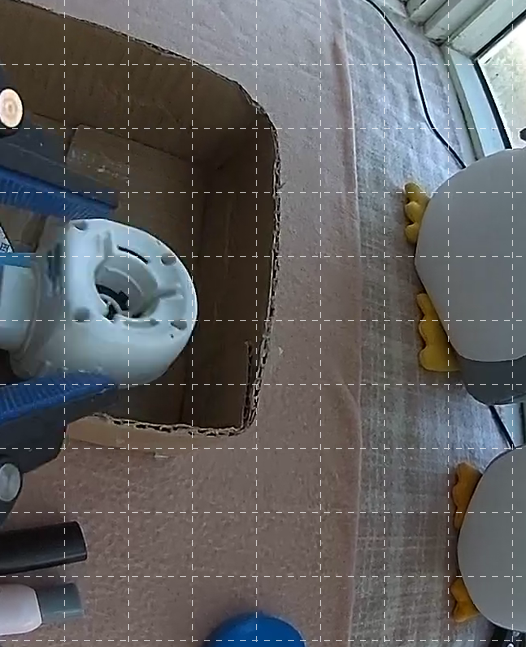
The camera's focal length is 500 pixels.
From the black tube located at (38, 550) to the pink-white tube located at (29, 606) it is 0.022 m.
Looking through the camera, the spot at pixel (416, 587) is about 0.255 m away.
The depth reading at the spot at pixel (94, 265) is 0.165 m.
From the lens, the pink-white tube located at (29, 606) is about 0.147 m away.
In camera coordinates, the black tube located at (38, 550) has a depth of 0.158 m.
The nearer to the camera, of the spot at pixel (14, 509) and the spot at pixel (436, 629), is the spot at pixel (14, 509).
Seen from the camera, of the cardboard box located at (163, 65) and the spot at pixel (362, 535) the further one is the spot at pixel (362, 535).
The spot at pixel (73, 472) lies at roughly 0.188 m from the camera.
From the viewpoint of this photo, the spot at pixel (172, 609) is 0.187 m away.
